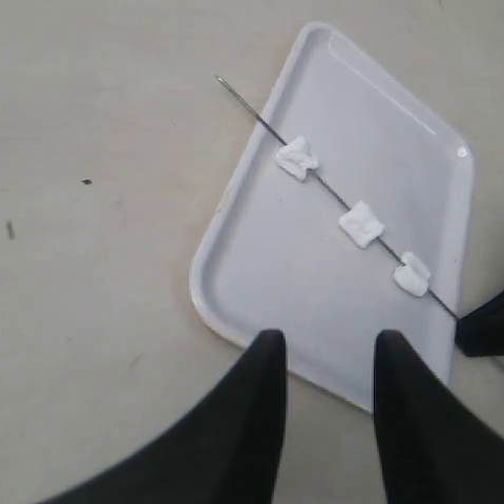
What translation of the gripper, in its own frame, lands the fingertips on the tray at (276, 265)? Left: 3.2 cm, down: 5.8 cm, forward: 18.2 cm.
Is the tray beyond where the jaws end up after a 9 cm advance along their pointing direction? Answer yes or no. Yes.
